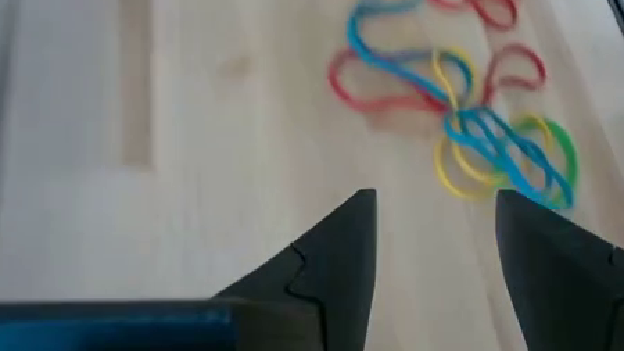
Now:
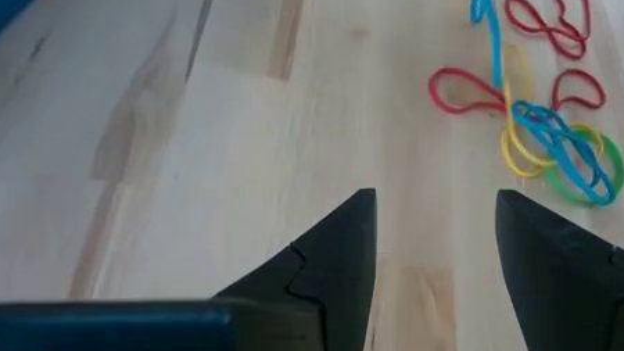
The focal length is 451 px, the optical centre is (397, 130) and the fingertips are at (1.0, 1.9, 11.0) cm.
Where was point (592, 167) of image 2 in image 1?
[544, 169]
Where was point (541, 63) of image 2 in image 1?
[470, 48]
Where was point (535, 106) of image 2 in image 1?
[470, 110]
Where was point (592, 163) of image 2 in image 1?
[543, 163]
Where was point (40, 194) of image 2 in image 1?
out of view
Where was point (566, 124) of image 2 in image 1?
[508, 124]
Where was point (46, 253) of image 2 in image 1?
out of view
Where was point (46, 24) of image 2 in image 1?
out of view
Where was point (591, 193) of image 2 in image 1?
[547, 201]
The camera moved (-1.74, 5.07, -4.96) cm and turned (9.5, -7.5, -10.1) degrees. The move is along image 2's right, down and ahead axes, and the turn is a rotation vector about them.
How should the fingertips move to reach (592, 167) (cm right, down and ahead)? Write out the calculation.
In image 1: (544, 169)
Lens distortion: small
Without the rotation = (544, 169) rotated by (-9.5, 7.5, 10.1) degrees = (602, 283)
Disparity in y = 283 - 167 = 116 px
Pixels from centre = 283 - 130 = 153 px
Depth = (focal length · move down - pixels from centre · move ahead) / disparity = (451 · 5.07 - 153 · (-4.96)) / 116 = (2286.57 - (-758.88)) / 116 = 3045.45 / 116 = 26.3 cm
Right of the camera = (x - centre x) · depth / focal length = (592 - 397) · 26.3 / 451 = 11.4 cm
Down from the camera = (y - centre y) · depth / focal length = (167 - 130) · 26.3 / 451 = 2.2 cm
From the fingertips = (right, down, depth) - fingertips = (11.4, 2.2, 26.3) - (1.0, 1.9, 11.0) = (10.4, 0.3, 15.3) cm
If I closed now, would that point be between the fingertips? no
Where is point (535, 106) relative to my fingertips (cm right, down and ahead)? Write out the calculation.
In image 1: (470, 110)
Lens distortion: small
Without the rotation = (470, 110) rotated by (-9.5, 7.5, 10.1) degrees = (529, 204)
Disparity in y = 204 - 106 = 98 px
Pixels from centre = 204 - 130 = 74 px
Depth = (focal length · move down - pixels from centre · move ahead) / disparity = (451 · 5.07 - 74 · (-4.96)) / 98 = (2286.57 - (-367.04)) / 98 = 2653.61 / 98 = 27.1 cm
Right of the camera = (x - centre x) · depth / focal length = (535 - 397) · 27.1 / 451 = 8.3 cm
Down from the camera = (y - centre y) · depth / focal length = (106 - 130) · 27.1 / 451 = -1.4 cm
From the fingertips = (right, down, depth) - fingertips = (8.3, -1.4, 27.1) - (1.0, 1.9, 11.0) = (7.3, -3.3, 16.1) cm
If I closed now, would that point be between the fingertips? no
